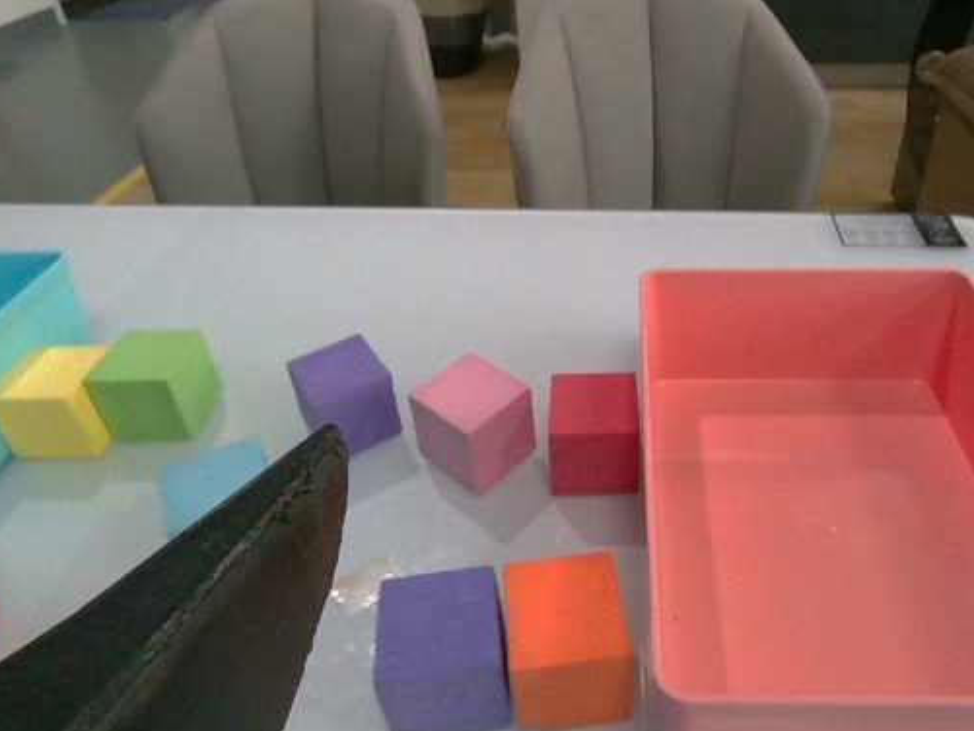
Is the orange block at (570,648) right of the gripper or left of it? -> Left.
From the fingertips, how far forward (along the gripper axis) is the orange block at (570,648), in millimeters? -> 160 millimeters.
